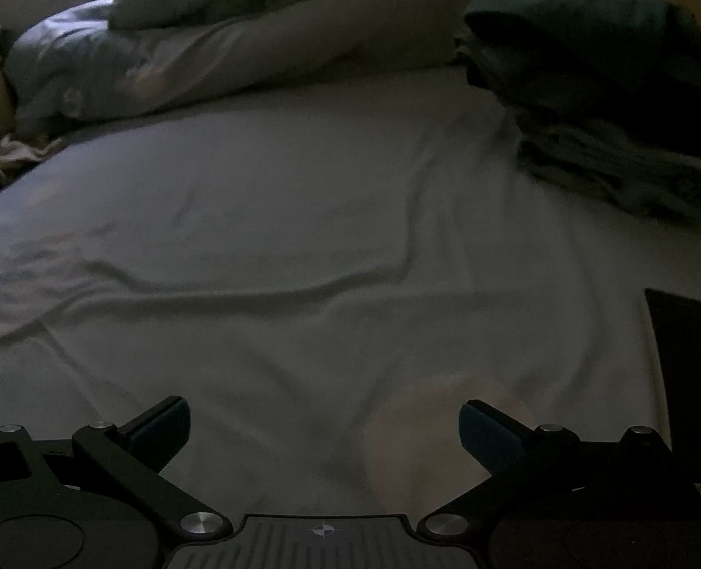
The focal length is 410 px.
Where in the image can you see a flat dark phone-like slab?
(691, 385)

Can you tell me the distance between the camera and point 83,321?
0.291 m

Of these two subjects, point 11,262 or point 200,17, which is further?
point 200,17

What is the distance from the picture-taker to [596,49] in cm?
30.5

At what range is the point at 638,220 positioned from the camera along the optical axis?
35.1cm

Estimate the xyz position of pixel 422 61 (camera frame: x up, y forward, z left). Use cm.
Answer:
(45.5, 75.7, -15.3)

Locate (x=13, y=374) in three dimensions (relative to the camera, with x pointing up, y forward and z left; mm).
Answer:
(-71, 252, 273)

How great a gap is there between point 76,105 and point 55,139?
9.5 centimetres

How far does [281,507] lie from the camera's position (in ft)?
0.623

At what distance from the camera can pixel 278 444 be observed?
217mm

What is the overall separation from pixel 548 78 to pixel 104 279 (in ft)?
1.532

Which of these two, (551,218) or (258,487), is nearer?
(258,487)

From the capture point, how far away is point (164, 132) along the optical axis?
0.622m

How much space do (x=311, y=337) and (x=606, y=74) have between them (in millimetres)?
369

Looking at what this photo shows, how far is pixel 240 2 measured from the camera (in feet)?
2.289

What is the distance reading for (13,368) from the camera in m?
0.257

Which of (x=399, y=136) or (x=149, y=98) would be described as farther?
(x=149, y=98)

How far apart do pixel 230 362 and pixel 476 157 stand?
35.5cm
